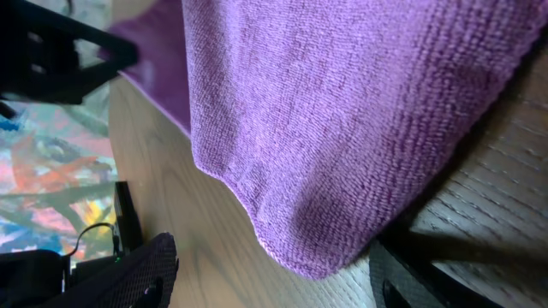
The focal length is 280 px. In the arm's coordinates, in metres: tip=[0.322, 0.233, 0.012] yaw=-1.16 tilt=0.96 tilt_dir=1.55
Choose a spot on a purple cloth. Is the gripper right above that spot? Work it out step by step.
Purple cloth: pixel (343, 88)
Where the gripper would land: (297, 245)
Gap right in the picture: about 0.008 m
Gap up in the picture: about 0.058 m
Picture right, in the arm's axes = (cos(yaw), sin(yaw)) = (cos(-1.16), sin(-1.16)) = (0.399, -0.917)
Picture up, in the arm's axes = (-sin(yaw), cos(yaw)) = (0.917, 0.399)
Move = gap right * picture right + gap up * picture up = 0.008 * (0.399, -0.917) + 0.058 * (0.917, 0.399) = (0.056, 0.016) m
Target = tip + move = (0.322, 0.233) + (0.056, 0.016) = (0.378, 0.249) m
Distance to move = sqrt(0.056^2 + 0.016^2) = 0.058 m
Lined up (within 0.02 m)? 0.058 >= 0.02, so no
